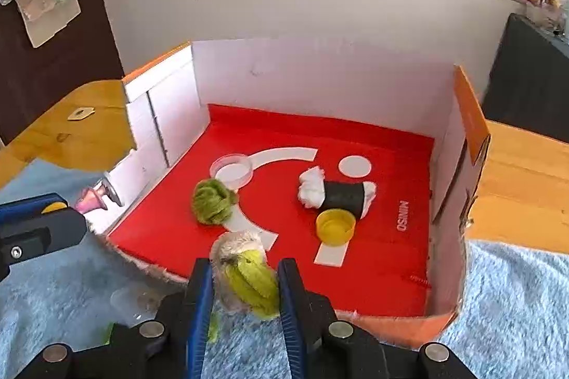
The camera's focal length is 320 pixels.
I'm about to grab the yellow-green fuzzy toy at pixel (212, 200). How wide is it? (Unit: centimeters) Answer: Around 3.6 cm across.
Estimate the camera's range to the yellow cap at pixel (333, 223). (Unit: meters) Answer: Its depth is about 0.246 m.
